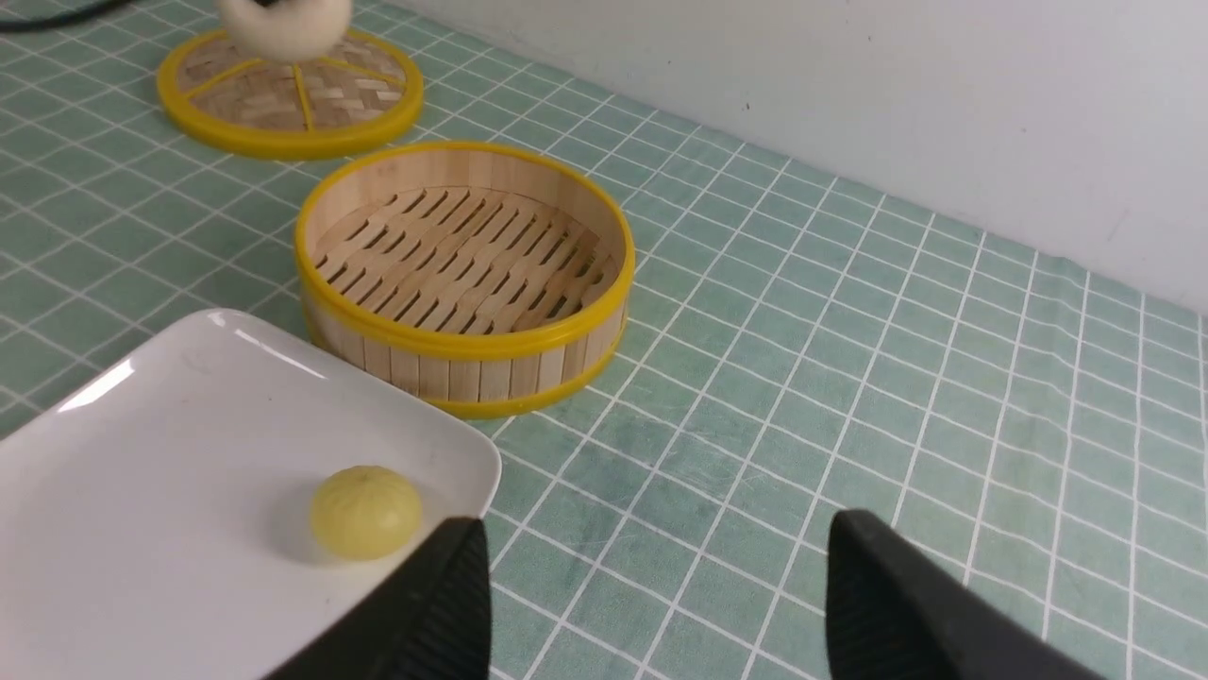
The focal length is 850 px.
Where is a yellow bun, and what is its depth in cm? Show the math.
Pixel: (366, 511)
Opposite edges: (310, 512), (421, 512)
Size in pixels = 421 - 310 = 111 px
Actual size: about 5.5 cm
Depth = focal length * actual size / size in pixels = 850 * 5.5 / 111 = 42.1 cm
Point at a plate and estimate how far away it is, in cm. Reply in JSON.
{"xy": [174, 582], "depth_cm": 43.5}
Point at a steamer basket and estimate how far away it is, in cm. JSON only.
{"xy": [463, 244], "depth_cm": 63.5}
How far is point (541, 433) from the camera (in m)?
0.55
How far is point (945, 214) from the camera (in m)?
0.81
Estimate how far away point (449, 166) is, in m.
0.67
